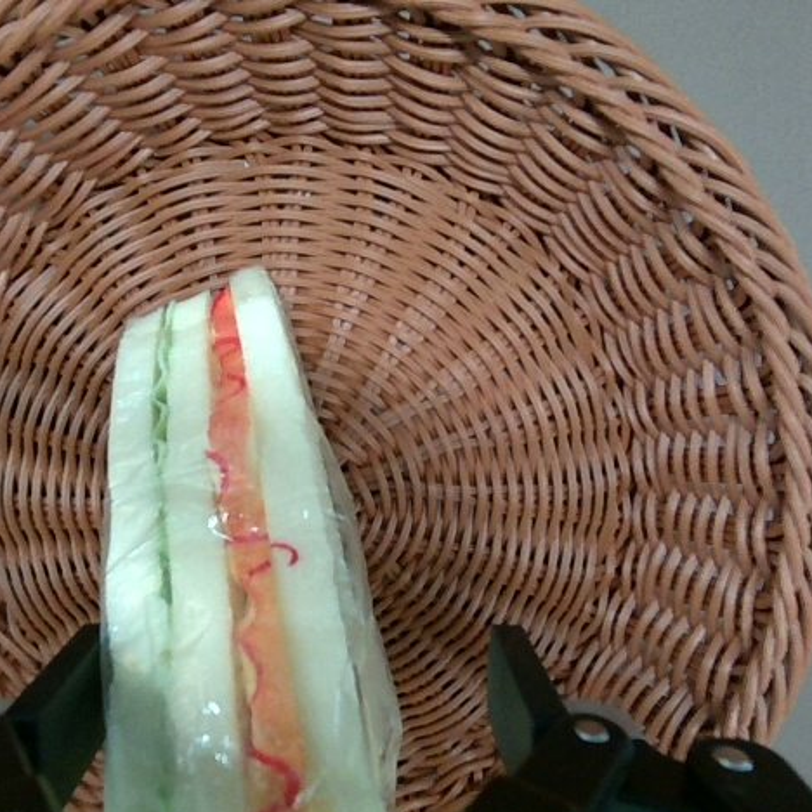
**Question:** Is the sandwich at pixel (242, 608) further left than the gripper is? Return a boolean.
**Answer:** True

